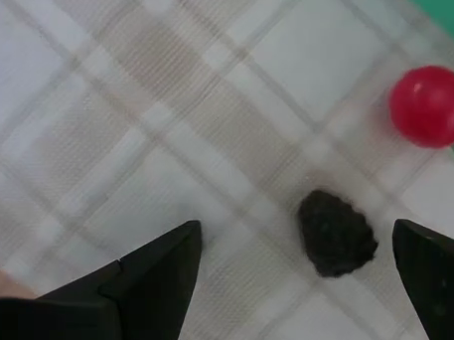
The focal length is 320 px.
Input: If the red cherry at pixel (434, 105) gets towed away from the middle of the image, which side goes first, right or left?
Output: right
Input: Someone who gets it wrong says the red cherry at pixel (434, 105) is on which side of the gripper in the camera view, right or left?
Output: left
